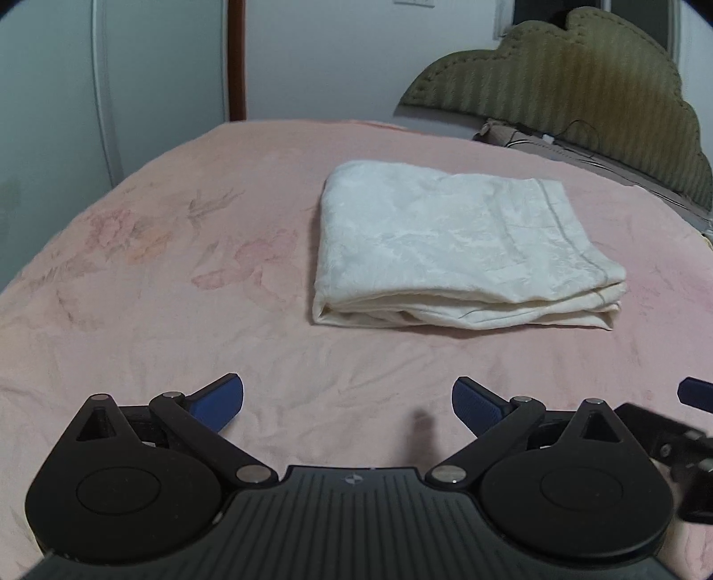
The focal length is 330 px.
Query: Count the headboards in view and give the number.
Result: One headboard
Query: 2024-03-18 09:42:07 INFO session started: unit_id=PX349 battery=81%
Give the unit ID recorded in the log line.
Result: PX349
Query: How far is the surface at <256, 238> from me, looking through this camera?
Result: roughly 29.3cm
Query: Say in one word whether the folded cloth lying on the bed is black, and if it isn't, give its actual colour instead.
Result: White
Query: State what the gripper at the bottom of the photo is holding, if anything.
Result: Nothing
